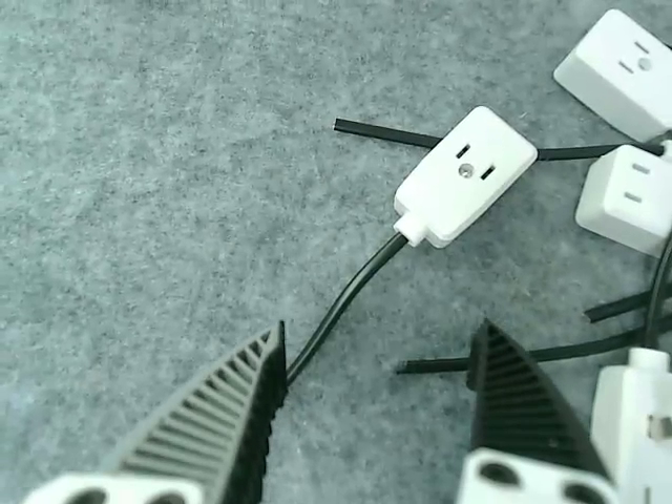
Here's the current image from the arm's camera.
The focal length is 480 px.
**Can you tell how far the corded socket at pixel (466, 175) is from the camera in cm?**
15.4 centimetres

**How far away from the viewer does the spot at pixel (186, 288) sit in cm?**
16.8 centimetres

**I'd like to know the distance between the corded socket at pixel (466, 175) and the spot at pixel (225, 68). Use cm.**
9.7 centimetres

**the camera and the spot at pixel (442, 56) less than 8 centimetres apart?**
No

